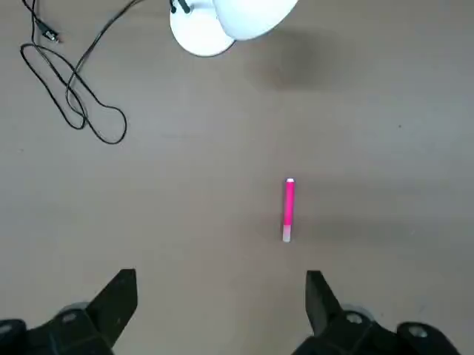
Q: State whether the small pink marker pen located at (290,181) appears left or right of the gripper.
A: From what I can see, right.
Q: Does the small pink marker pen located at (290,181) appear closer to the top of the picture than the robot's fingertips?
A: Yes.
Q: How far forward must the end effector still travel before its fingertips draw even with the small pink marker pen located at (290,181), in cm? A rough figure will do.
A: Approx. 43 cm.
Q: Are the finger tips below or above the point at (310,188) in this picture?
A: The finger tips appear below the point at (310,188) in the picture.
